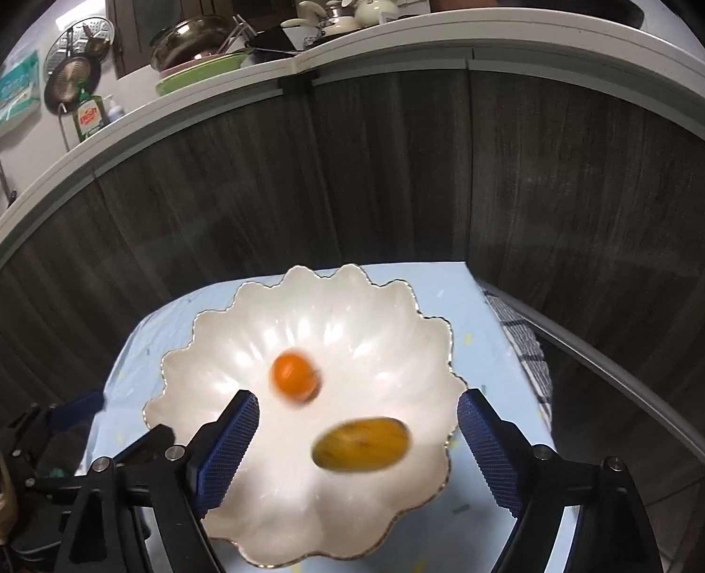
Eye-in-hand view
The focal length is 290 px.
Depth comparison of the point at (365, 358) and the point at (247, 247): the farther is the point at (247, 247).
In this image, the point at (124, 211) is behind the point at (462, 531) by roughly 24 centimetres.
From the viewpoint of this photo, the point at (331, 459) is 19 centimetres away.
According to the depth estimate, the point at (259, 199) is 56 centimetres from the camera.
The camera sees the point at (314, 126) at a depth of 54 centimetres.
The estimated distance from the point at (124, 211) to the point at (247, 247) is 28 centimetres.
